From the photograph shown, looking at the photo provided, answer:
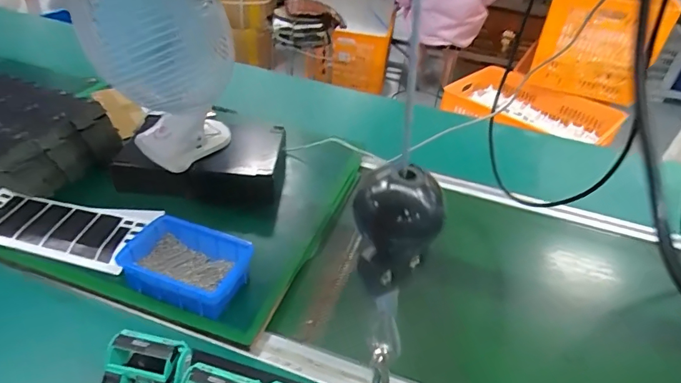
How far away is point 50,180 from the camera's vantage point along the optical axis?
0.689 m

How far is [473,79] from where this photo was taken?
2256 millimetres

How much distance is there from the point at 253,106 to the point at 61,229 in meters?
0.707

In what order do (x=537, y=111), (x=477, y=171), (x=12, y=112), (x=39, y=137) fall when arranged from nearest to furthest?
(x=39, y=137), (x=12, y=112), (x=477, y=171), (x=537, y=111)

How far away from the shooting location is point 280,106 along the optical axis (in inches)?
48.94

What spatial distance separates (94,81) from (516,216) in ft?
3.059

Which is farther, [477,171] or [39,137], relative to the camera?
[477,171]

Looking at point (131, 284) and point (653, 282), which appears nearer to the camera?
point (131, 284)

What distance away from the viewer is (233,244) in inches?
23.09

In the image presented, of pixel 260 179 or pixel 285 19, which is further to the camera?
pixel 285 19

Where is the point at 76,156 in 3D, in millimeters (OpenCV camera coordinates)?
(-415, -55, 705)

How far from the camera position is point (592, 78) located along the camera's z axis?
2187 millimetres

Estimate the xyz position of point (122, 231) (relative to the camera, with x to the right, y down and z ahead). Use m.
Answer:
(-0.307, 0.056, 0.629)

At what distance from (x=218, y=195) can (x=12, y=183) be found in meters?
0.306

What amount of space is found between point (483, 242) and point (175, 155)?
575 millimetres

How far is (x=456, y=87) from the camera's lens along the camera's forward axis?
2.216 meters

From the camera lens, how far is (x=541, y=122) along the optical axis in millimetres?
2188

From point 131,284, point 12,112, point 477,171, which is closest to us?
point 131,284

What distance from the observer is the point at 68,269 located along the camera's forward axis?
23.00 inches

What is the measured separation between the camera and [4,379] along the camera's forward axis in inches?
20.33

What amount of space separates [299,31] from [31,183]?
183.9cm

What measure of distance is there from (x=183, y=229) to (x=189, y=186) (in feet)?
0.400

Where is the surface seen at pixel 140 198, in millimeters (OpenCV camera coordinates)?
(-317, 11, 710)
